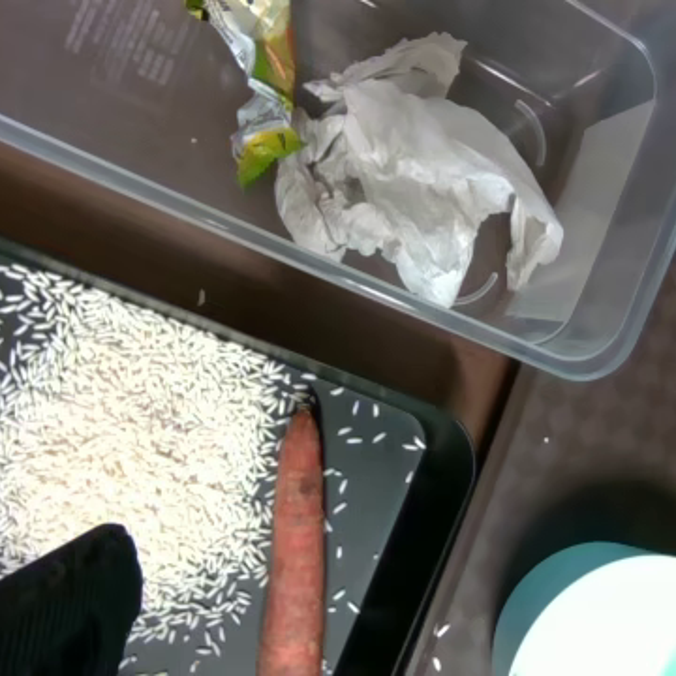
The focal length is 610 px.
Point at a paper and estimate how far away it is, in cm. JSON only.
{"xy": [408, 169], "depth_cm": 21.4}
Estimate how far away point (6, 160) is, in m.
0.23
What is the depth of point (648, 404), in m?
0.30
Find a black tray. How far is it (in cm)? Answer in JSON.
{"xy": [395, 553], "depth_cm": 27.6}
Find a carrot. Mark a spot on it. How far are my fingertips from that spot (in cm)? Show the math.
Where the fingertips would meet: at (404, 555), depth ≈ 9.5 cm
Carrot: at (290, 641), depth ≈ 24.4 cm
Forward = object depth - fingertip depth = 24.4 - 9.5 = 14.9 cm
Right of the fingertips ≈ -4.7 cm
Down from the fingertips ≈ 8.7 cm
Total distance = √(forward² + right² + down²) = √(14.9² + (-4.7)² + 8.7²) = 17.9 cm
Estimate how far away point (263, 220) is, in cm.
25.6
